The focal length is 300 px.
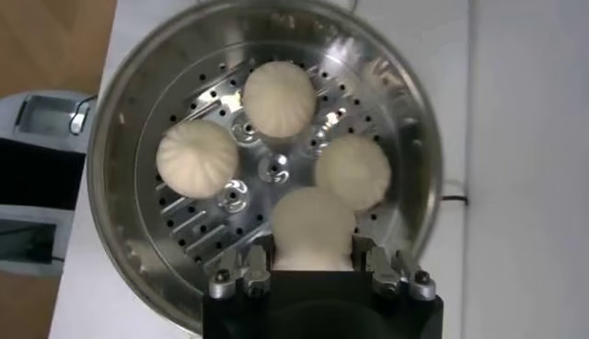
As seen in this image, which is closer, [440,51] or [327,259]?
[327,259]

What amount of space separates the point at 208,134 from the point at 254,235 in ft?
0.370

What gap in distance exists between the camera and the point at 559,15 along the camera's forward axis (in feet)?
1.226

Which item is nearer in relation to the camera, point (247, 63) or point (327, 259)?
point (327, 259)

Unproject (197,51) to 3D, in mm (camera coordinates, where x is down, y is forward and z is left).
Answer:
(-123, 309, 104)

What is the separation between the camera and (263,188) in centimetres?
32.0

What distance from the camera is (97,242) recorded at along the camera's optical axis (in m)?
0.433

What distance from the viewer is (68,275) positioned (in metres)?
0.423

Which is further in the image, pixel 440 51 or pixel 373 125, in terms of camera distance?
pixel 440 51

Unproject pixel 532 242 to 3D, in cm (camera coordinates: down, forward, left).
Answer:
(8.8, 36.5, -28.7)

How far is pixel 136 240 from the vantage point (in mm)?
279

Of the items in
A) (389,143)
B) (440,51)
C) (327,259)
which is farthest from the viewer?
(440,51)

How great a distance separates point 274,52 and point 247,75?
0.040m

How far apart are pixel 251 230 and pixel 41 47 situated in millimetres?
1413

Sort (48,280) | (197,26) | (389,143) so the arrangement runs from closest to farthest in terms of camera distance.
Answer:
(197,26) < (389,143) < (48,280)

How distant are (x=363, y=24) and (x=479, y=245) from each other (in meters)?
0.374

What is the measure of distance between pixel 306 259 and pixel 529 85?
0.403 metres

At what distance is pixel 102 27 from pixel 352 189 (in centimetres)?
139.0

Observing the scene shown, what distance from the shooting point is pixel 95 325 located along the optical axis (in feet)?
1.361

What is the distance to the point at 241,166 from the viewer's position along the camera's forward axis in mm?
320

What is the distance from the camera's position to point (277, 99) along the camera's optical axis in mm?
286

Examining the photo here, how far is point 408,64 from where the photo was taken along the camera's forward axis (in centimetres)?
27.1

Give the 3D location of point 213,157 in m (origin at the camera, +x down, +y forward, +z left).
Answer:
(-0.012, 0.273, 0.077)
